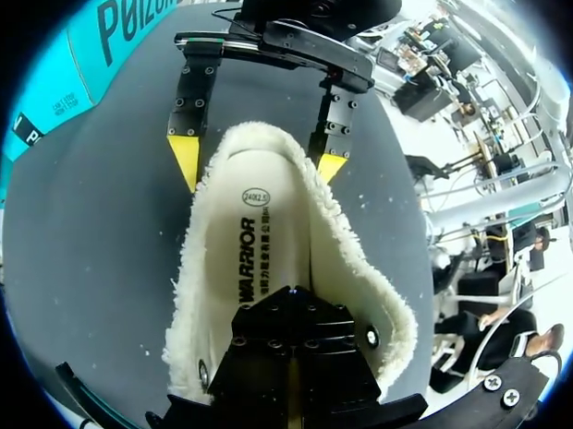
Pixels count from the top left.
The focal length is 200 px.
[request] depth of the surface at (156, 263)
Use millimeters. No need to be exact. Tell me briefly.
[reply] 115 millimeters or so.
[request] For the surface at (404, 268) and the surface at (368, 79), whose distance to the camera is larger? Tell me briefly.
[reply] I think the surface at (404, 268).
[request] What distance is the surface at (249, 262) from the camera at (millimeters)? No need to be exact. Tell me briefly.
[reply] It's 109 millimeters away.
